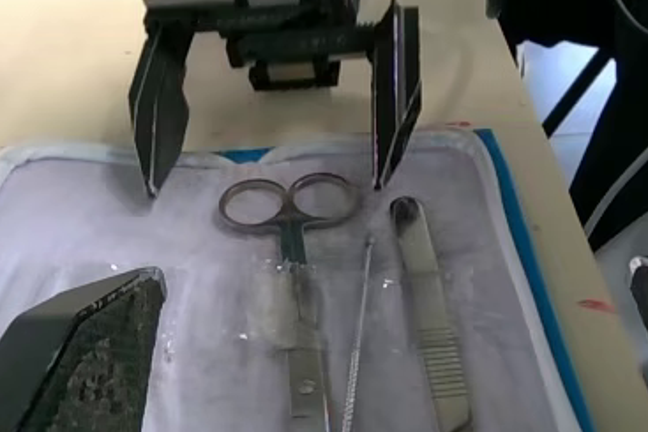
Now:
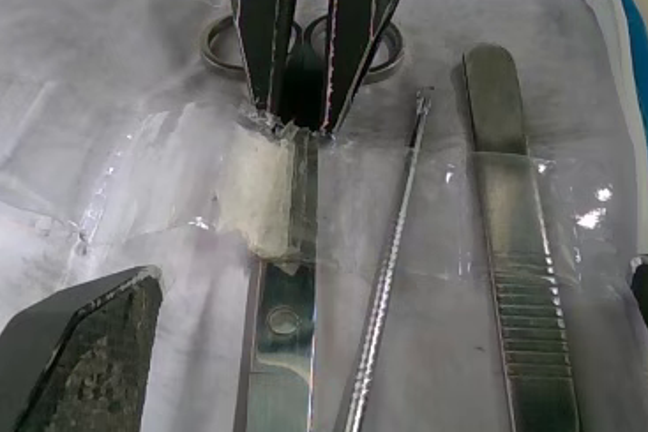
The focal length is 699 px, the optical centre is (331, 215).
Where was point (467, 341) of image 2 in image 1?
[407, 383]
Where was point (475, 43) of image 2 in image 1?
[397, 195]
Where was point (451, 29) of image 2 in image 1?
[382, 186]
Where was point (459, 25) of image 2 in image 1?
[388, 183]
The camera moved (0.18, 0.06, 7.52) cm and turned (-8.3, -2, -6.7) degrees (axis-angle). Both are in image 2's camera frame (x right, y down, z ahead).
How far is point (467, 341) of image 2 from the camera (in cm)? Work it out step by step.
Match in image 1: (407, 383)
Lens distortion: small
Corrected for the turn = (407, 383) rotated by (8.3, 2, 6.7) degrees = (416, 288)
Shift in y = 288 − 341 = -53 px
Pixels from centre = 288 − 215 = 73 px
Depth = (focal length × move down − pixels from centre × move ahead) ÷ shift = (699 × 0.06 − 73 × 7.52) ÷ (-53) = (41.94 − 548.96) ÷ (-53) = -507.02 ÷ (-53) = 9.6 cm
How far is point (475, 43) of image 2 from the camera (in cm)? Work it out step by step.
Match in image 1: (397, 195)
Lens distortion: small
Corrected for the turn = (397, 195) rotated by (8.3, 2, 6.7) degrees = (431, 102)
Shift in y = 102 − 43 = 59 px
Pixels from centre = 102 − 215 = -113 px
Depth = (focal length × move down − pixels from centre × move ahead) ÷ shift = (699 × 0.06 − (-113) × 7.52) ÷ 59 = (41.94 − (-849.76)) ÷ 59 = 891.7 ÷ 59 = 15.1 cm
